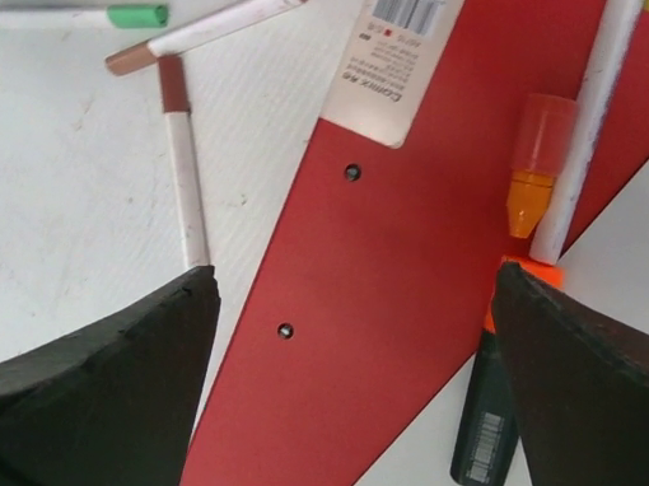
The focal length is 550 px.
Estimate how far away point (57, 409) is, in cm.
7.0
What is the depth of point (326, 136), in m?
0.256
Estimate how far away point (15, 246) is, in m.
0.339
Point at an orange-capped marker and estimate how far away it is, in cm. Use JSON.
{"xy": [544, 136], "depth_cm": 21.6}
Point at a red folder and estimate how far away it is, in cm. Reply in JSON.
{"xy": [391, 244], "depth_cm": 25.4}
